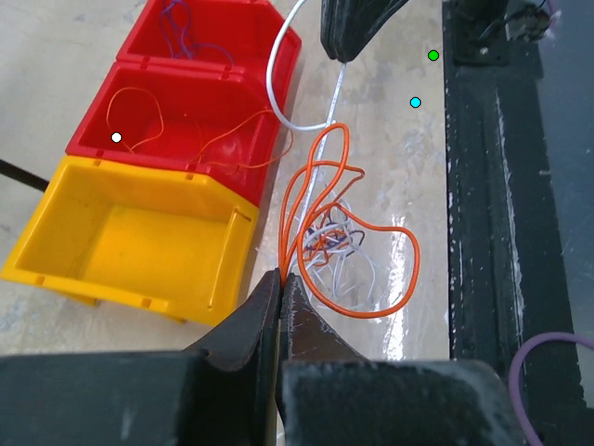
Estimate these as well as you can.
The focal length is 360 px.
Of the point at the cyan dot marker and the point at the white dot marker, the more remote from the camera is the point at the cyan dot marker.
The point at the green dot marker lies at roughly 484 mm from the camera.
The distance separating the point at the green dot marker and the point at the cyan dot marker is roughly 91 mm.
